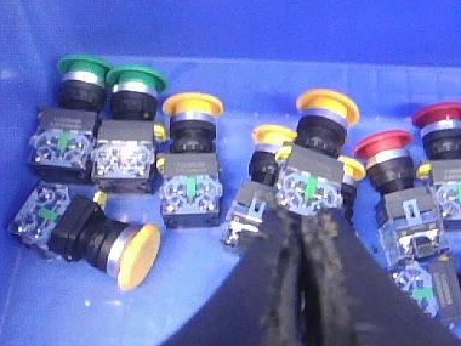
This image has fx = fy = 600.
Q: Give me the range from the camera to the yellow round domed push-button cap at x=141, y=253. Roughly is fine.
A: Approximately 0.33 m.
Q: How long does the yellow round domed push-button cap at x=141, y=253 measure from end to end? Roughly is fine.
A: Approximately 0.04 m.
